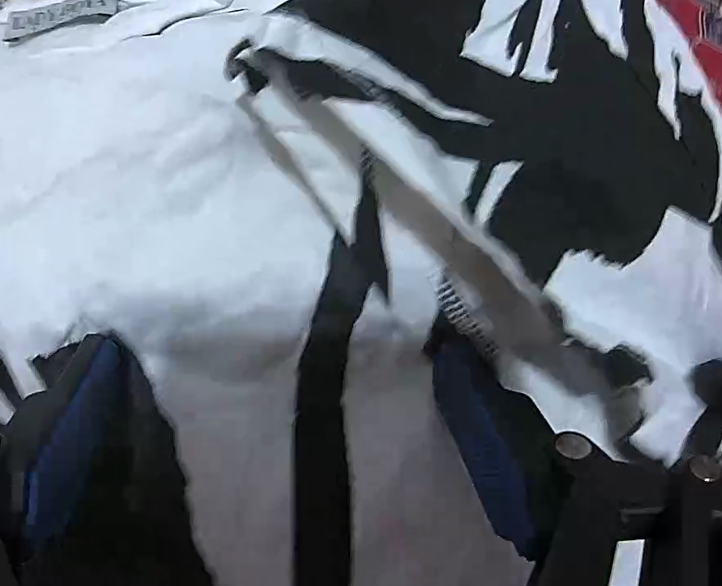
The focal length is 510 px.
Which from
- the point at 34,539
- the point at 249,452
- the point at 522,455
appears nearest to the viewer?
the point at 34,539

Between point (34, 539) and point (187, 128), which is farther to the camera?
point (187, 128)

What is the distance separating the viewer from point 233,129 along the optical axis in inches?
4.20

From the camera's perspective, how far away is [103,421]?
0.09 meters

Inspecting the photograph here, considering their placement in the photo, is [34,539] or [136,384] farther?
[136,384]

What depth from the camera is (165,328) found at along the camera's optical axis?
105 mm

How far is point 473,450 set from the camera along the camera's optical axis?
9.5 centimetres

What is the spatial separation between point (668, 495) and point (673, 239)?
0.07m

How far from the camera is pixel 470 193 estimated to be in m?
0.11

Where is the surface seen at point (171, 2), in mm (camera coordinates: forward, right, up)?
(123, -54, 85)

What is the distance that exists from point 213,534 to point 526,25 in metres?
0.15

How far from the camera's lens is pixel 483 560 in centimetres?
10.0

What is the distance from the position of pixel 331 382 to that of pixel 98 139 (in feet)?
0.26

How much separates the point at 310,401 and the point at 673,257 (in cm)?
9.7

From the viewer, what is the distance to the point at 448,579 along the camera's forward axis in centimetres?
9.8

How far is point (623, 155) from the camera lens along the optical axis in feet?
0.38

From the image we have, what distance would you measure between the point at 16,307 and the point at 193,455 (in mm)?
56

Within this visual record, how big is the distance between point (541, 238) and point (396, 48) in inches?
2.25

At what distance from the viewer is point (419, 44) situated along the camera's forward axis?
0.377ft

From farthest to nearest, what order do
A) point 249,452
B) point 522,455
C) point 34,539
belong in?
point 249,452
point 522,455
point 34,539

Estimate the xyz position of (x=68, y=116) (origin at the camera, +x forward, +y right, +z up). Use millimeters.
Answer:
(109, -75, 44)

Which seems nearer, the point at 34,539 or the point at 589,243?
the point at 34,539

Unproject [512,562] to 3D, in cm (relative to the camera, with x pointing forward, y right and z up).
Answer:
(10.1, 3.6, -6.2)
